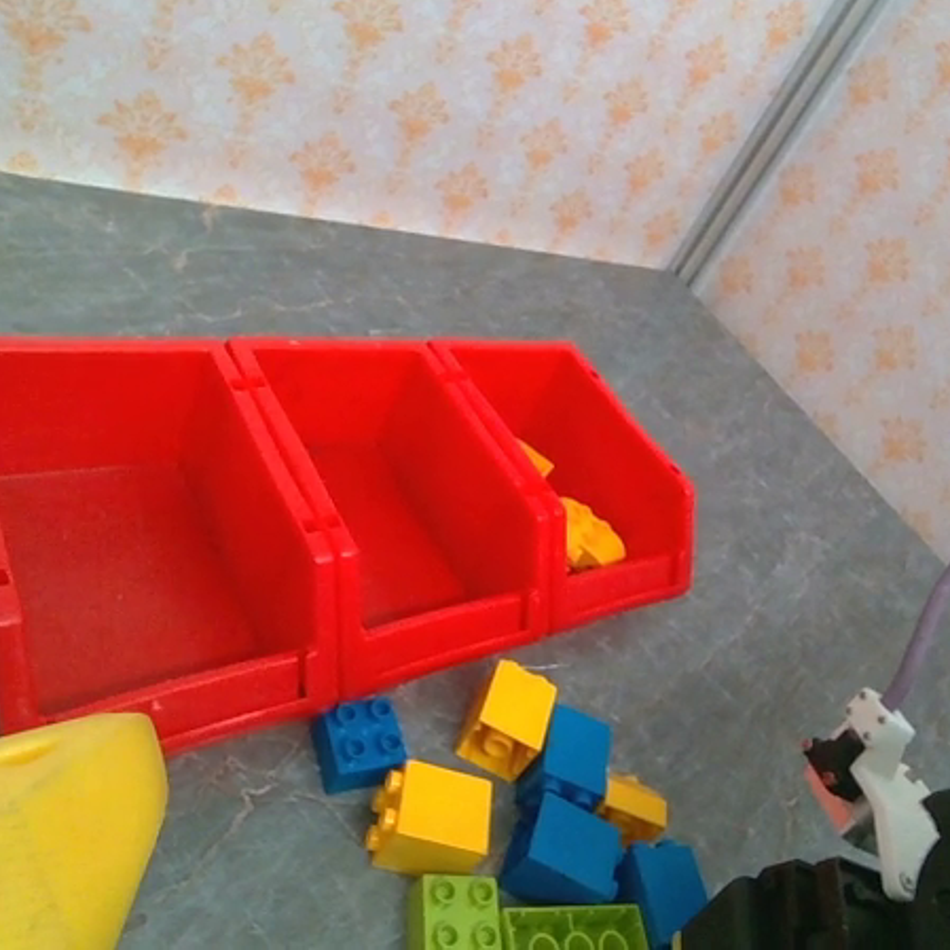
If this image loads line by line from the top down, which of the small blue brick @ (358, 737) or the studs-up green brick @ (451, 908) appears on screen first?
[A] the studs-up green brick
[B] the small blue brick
[B] the small blue brick

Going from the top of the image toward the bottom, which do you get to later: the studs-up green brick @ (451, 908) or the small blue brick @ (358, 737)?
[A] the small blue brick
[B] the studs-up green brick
[B] the studs-up green brick

